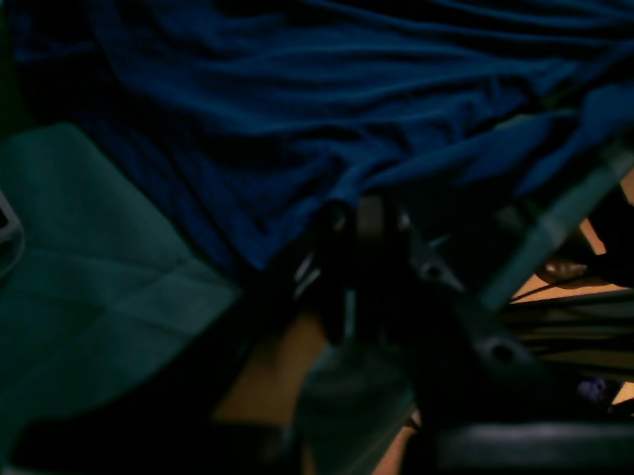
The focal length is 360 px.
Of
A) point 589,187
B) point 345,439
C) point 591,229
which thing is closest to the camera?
point 345,439

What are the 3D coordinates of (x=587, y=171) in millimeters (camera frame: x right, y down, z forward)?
(254, -62, 307)

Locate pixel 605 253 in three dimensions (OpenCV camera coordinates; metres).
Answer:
(0.950, 0.053, 1.067)

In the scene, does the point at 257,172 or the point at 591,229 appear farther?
the point at 591,229

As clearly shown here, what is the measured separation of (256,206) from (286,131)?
65 mm

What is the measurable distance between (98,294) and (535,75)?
416 mm

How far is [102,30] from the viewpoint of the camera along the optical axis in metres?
0.29

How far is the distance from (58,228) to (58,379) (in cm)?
9.7

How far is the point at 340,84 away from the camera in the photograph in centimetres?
30.9

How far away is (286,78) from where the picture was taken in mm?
304

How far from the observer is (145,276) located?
25.9 cm

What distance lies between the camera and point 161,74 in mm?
290

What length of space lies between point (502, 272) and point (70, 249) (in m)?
0.32

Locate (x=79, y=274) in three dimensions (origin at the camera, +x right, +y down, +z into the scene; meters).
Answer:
(-0.154, 0.024, 0.256)

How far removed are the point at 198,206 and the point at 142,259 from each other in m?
0.05

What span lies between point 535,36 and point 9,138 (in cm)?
46.1

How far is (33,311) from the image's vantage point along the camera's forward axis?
248 mm

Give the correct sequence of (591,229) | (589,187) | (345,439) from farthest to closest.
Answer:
(591,229), (589,187), (345,439)

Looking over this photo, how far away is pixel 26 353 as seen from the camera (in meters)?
0.24

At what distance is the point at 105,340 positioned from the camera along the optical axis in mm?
247

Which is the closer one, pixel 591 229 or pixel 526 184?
pixel 526 184

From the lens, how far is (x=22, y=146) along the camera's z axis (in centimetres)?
27.2
